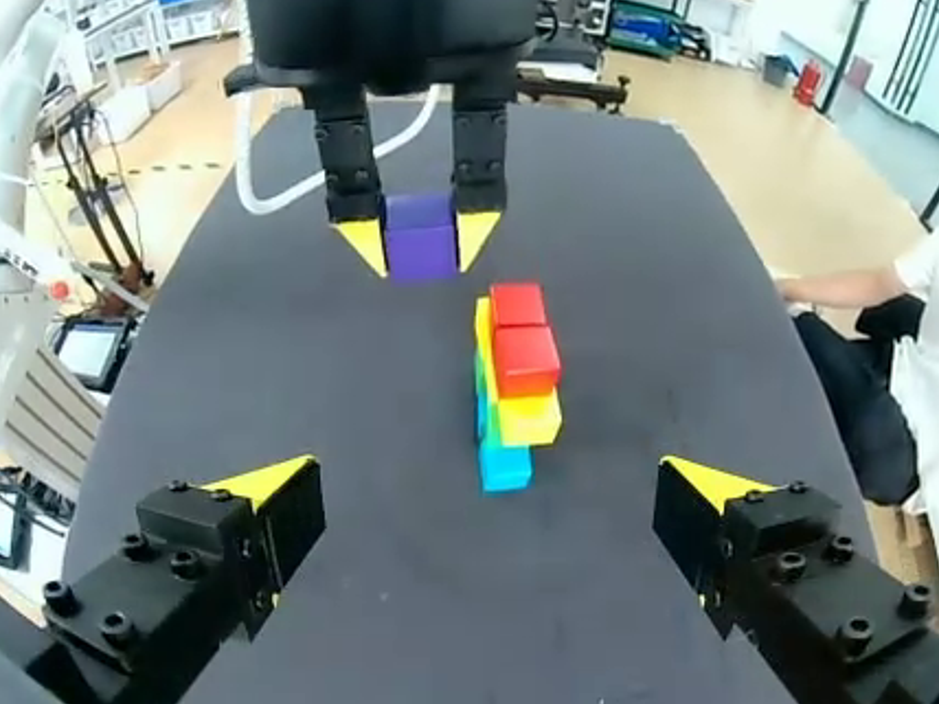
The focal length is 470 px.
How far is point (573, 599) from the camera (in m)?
0.25
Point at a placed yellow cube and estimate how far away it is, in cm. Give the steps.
Location: (527, 422)
Endpoints: (498, 424), (559, 416)
Span in the image = sqrt((559 - 498)^2 + (424 - 416)^2) = 62 px
Actual span ≈ 3.4 cm
Depth = focal length * actual span / span in the image = 470 * 3.4 / 62 = 25.8 cm
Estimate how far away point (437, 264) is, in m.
0.22
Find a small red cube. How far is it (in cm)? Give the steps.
Location: (523, 352)
Endpoints: (525, 328), (529, 396)
Span in the image = sqrt((529 - 525)^2 + (396 - 328)^2) = 68 px
Actual span ≈ 3.7 cm
Depth = focal length * actual span / span in the image = 470 * 3.7 / 68 = 25.6 cm
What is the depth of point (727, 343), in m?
0.41
